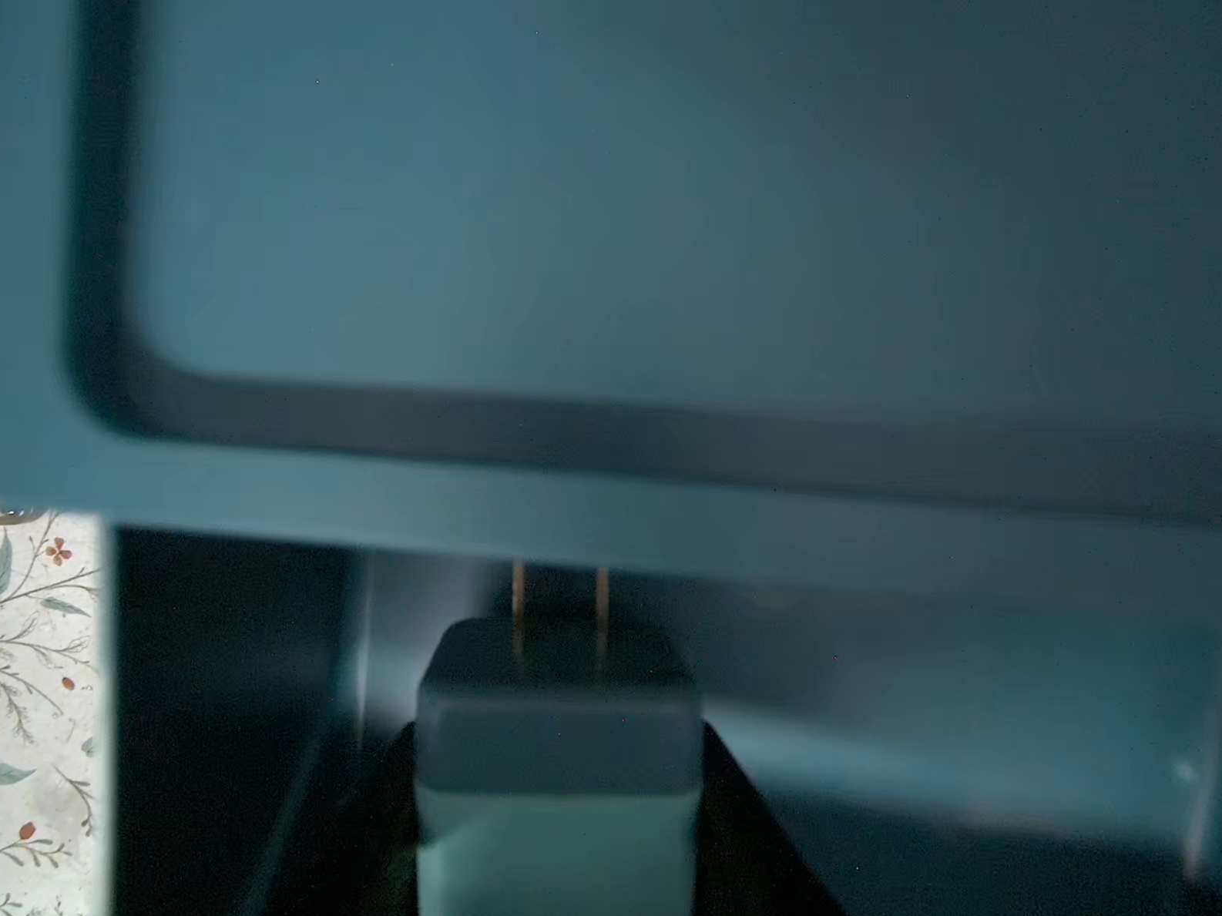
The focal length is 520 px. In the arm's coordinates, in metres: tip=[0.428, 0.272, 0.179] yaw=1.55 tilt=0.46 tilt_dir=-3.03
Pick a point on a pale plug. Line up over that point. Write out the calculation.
Pale plug: pixel (555, 770)
Where the gripper would land: (569, 751)
Gap right in the image: about 0.000 m
Gap up in the image: about 0.012 m (as if seen from straight overhead; perspective puts the point's pixel below the landing spot)
Image right, in the arm's axes = (cos(yaw), sin(yaw)) = (cos(1.55), sin(1.55)) = (0.021, 1.000)
Image up, in the arm's axes = (-sin(yaw), cos(yaw)) = (-1.000, 0.021)
Move = gap right * image right + gap up * image up = 0.000 * (0.021, 1.000) + 0.012 * (-1.000, 0.021) = (-0.012, 0.000) m
New position = tip + move = (0.428, 0.272) + (-0.012, 0.000) = (0.416, 0.272) m
Length of the move = sqrt((-0.012)^2 + 0.000^2) = 0.012 m
Lined up already (within 0.02 m)? 0.012 < 0.02, so yes
